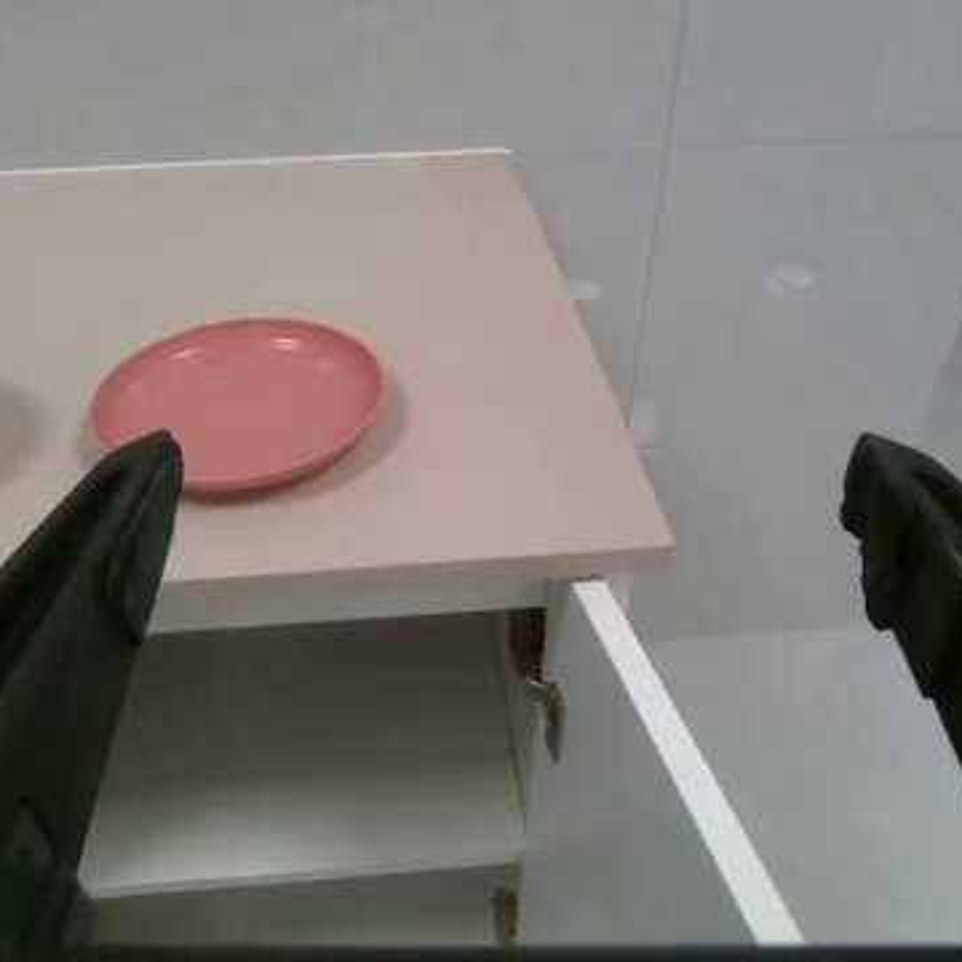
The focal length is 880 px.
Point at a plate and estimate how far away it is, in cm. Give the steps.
Position in the image: (257, 386)
Endpoints: (91, 414), (382, 396)
Span in pixels = √((382 - 91)² + (414 - 396)²) = 292 px
Actual span ≈ 16.5 cm
Distance = focal length · actual span / span in pixels = 880 · 16.5 / 292 = 49.7 cm
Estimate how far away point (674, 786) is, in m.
0.352
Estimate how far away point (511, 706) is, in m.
0.730
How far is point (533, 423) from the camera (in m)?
0.501
